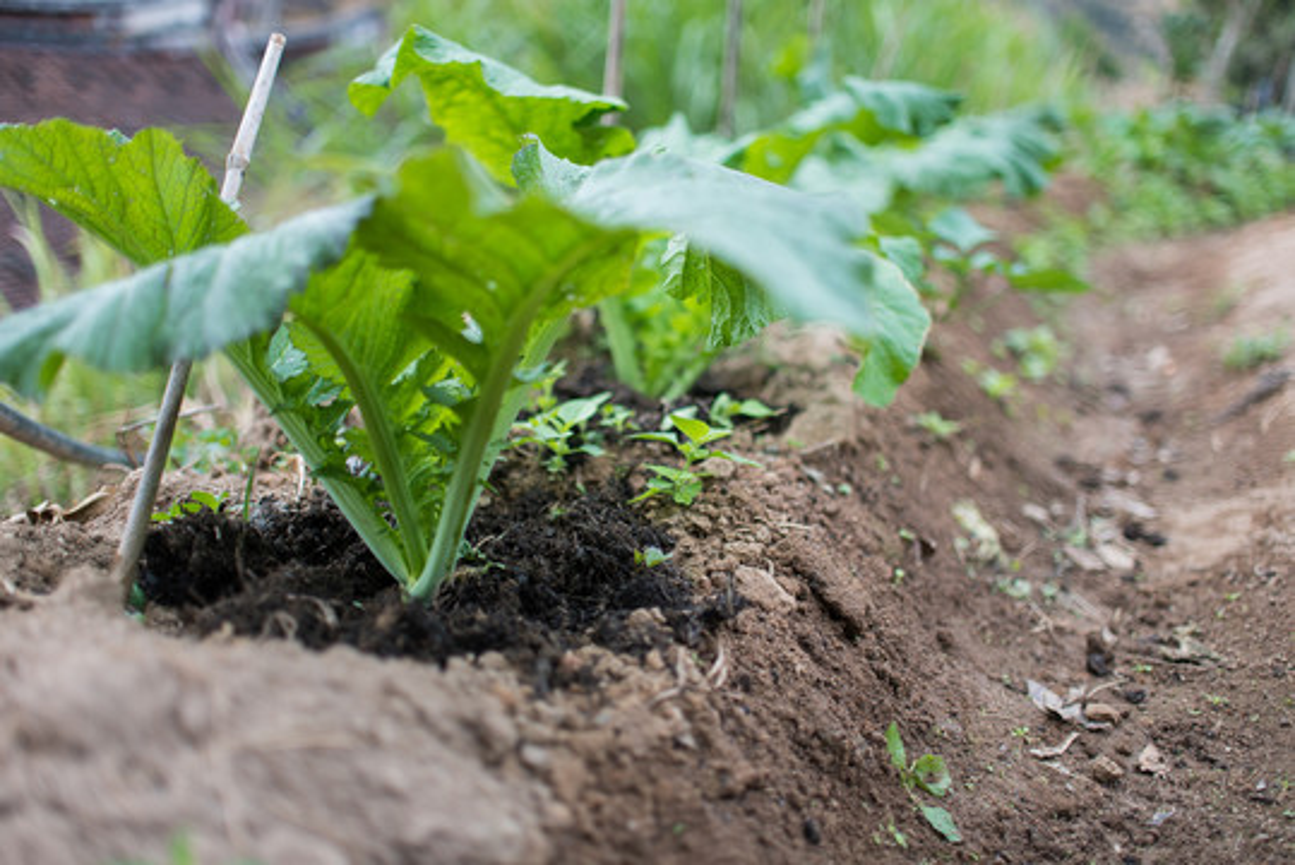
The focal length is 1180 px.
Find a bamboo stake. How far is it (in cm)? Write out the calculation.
Location: (186, 366)
Endpoints: (123, 601), (277, 34)
Apparent span = √((277 - 123)² + (601 - 34)²) = 588 px
Actual span ≈ 38.0 cm
Depth = focal length · actual span / apparent span = 1180 · 38.0 / 588 = 76.3 cm
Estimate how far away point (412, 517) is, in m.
0.78
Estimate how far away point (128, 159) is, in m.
0.72
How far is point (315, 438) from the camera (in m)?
0.79
